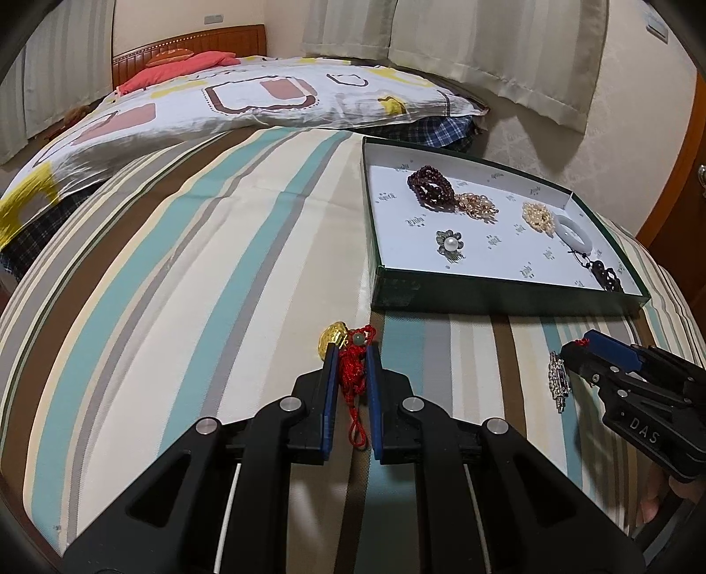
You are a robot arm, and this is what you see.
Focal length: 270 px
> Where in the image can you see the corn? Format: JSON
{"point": null}
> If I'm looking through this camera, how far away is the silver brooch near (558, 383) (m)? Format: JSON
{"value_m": 0.132}
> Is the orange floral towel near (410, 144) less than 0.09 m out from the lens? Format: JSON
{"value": null}
